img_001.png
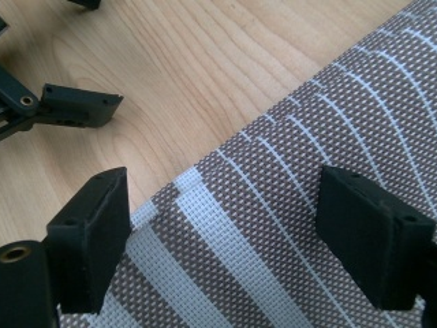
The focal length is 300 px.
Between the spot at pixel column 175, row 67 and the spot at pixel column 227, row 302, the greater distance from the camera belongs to the spot at pixel column 175, row 67.
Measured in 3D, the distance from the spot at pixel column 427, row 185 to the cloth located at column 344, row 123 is 1.9 inches.
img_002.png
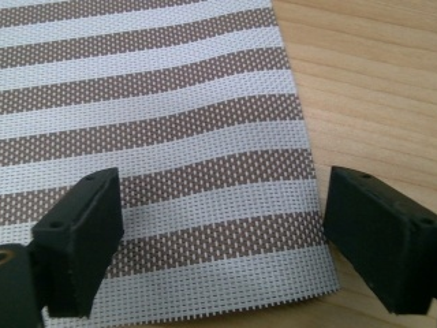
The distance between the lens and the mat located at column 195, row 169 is 4.8 inches.
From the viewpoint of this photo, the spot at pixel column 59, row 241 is 2.3 inches away.
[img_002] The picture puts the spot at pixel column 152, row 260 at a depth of 4.3 inches.
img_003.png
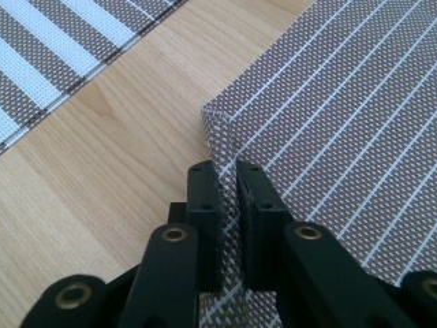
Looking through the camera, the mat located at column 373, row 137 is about 4.5 inches away.
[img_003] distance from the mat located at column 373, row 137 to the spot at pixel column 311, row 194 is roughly 1.4 inches
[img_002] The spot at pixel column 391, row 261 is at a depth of 2.8 inches.
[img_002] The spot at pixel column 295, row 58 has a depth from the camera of 5.5 inches.
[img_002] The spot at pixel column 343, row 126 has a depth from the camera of 5.0 inches.
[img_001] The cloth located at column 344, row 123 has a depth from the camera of 4.7 inches.
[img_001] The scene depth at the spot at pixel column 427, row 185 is 5.2 inches.
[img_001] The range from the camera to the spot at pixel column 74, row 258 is 2.4 inches.
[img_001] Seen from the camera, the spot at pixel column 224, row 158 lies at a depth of 4.7 inches.
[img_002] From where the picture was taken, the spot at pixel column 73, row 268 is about 2.4 inches away.
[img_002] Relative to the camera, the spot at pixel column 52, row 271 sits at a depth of 2.4 inches.
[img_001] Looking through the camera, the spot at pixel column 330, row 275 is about 4.5 inches away.
